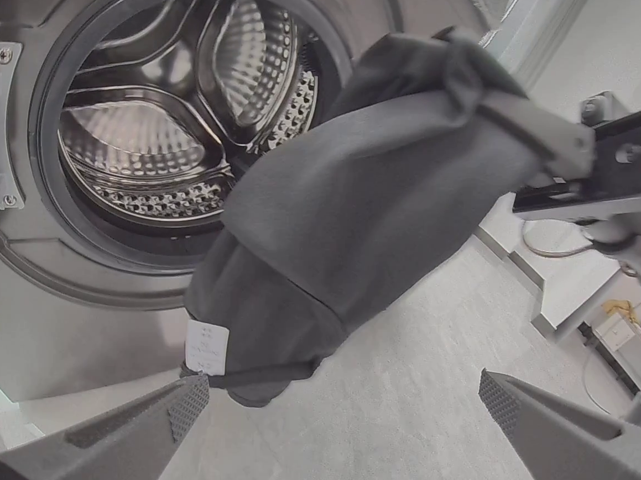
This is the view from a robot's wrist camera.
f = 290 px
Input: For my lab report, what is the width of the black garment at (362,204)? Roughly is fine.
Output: roughly 9 cm
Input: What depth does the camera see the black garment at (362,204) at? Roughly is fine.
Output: roughly 12 cm
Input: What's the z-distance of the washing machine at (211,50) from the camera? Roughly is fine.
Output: roughly 41 cm
